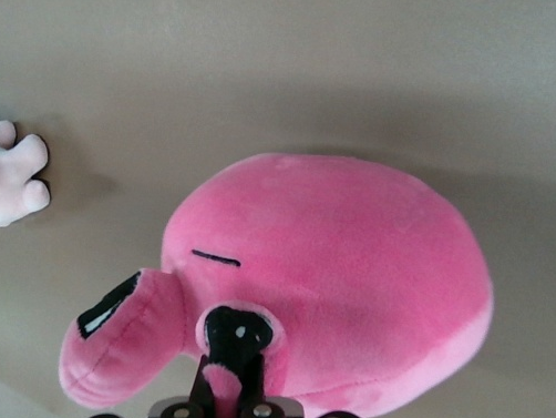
[request] how far away is pixel (461, 294) from pixel (507, 144)
[cm] Roughly is fine.
[reply] 16 centimetres
[request] closest to cam between pixel (73, 187) and pixel (507, 144)?
[reply] pixel (507, 144)
[request] Which of these is closer to the viewer: pixel (144, 246) or pixel (461, 294)?
[reply] pixel (461, 294)
[request] From this vantage point, how far off is pixel (409, 286) (cm)? Roughly is fine.
[reply] 19 centimetres
